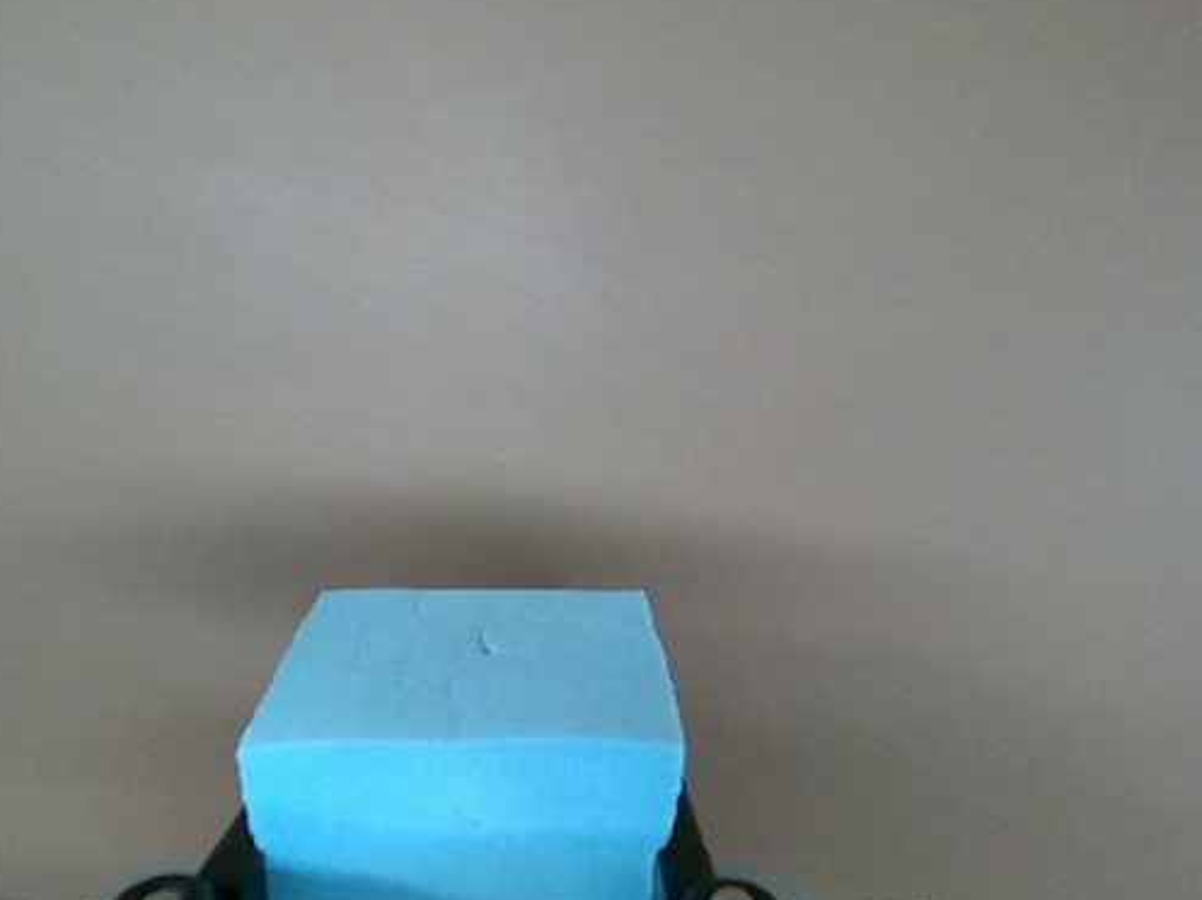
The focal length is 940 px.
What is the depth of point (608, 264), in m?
0.24
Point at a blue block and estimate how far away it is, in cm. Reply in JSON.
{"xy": [463, 760], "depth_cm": 12.6}
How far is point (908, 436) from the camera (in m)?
0.25
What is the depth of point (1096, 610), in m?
0.26
